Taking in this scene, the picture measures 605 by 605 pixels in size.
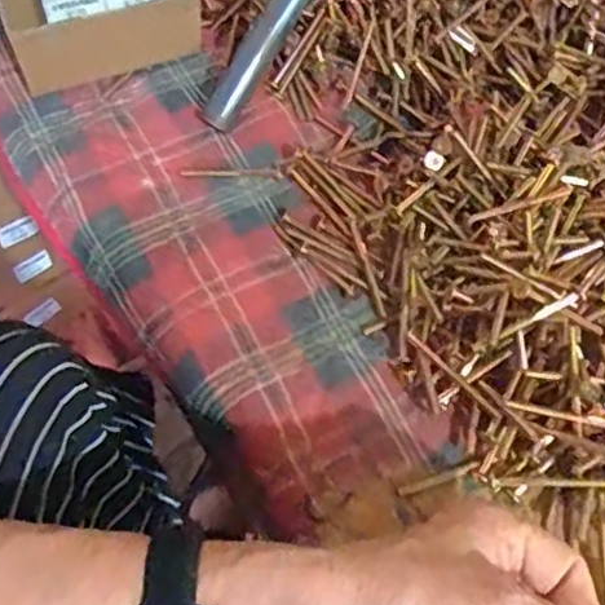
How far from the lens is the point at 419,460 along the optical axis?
0.426 m

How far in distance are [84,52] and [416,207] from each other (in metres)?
0.253

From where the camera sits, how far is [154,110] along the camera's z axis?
526 millimetres

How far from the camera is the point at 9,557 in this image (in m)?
0.303

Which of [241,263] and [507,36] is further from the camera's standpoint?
[507,36]

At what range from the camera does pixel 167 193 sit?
497 mm

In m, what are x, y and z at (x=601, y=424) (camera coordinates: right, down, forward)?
(0.163, 0.065, 0.417)

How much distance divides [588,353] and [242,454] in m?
0.213

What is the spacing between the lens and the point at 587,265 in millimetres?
470

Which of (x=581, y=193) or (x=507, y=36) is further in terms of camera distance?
(x=507, y=36)

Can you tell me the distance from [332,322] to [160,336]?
0.348ft

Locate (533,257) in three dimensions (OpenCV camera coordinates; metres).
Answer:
(0.136, -0.027, 0.437)

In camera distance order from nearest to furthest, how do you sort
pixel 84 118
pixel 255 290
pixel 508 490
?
pixel 508 490 < pixel 255 290 < pixel 84 118

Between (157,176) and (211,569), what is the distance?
0.282 metres

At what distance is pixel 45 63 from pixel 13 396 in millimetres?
243

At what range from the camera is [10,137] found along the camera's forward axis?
20.44 inches

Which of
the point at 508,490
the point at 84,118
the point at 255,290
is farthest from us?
the point at 84,118

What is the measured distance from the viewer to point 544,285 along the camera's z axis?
0.439 m

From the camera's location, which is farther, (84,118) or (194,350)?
(84,118)

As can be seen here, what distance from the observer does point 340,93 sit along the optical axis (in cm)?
55.6

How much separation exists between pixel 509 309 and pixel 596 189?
119mm

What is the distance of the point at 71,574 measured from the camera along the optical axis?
30.5 cm

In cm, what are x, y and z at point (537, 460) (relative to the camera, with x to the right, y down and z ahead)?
(12.9, 8.5, 42.1)
